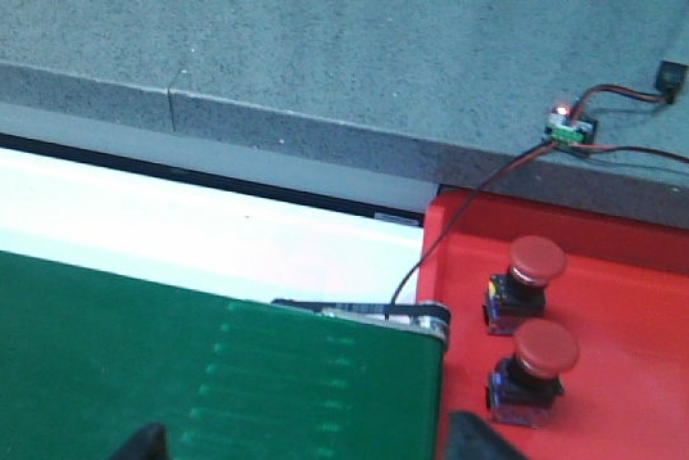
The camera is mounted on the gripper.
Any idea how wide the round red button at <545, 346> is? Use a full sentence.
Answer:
The width of the round red button at <545, 346> is 3 cm.
